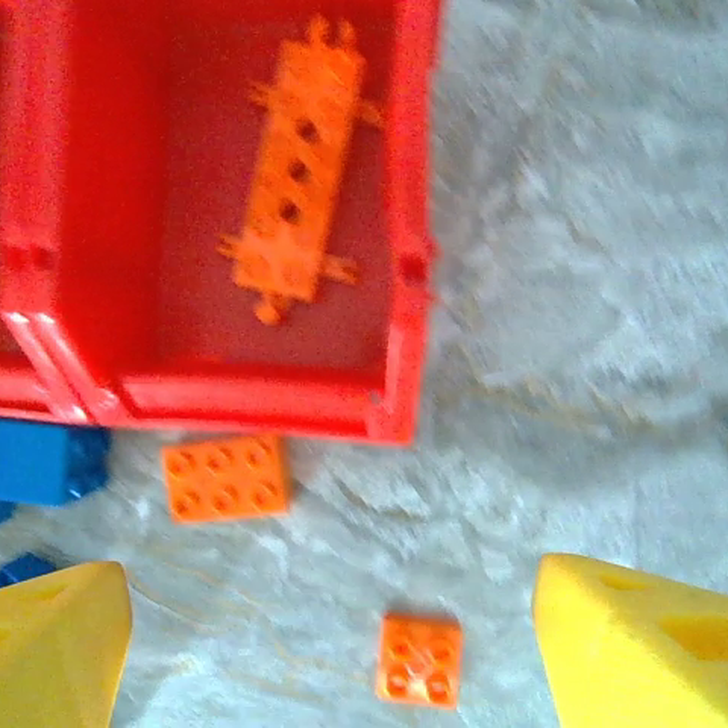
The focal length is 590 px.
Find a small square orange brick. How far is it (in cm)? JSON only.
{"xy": [419, 663], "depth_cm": 23.6}
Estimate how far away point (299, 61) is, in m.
0.226
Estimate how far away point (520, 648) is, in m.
0.239
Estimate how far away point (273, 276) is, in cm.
23.2
